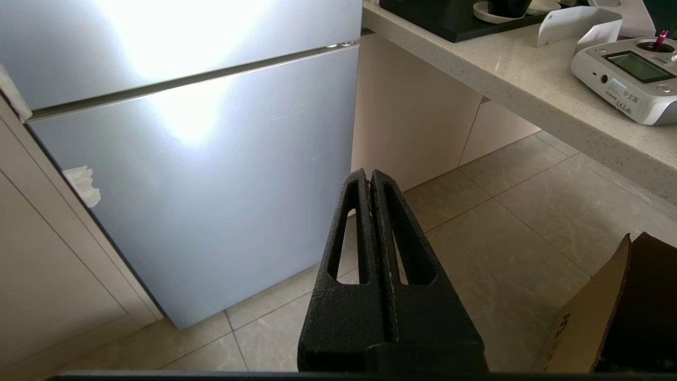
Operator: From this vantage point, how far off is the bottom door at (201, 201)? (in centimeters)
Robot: About 80.2 centimeters from the camera.
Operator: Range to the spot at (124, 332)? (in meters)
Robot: Somewhere near 1.078 meters.
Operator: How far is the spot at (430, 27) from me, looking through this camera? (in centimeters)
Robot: About 66.7 centimeters.
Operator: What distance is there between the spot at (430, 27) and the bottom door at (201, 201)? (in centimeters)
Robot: I get 61.5 centimeters.
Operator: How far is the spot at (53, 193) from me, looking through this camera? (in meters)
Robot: The depth is 0.703 meters.
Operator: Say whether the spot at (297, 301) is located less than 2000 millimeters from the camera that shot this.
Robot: Yes
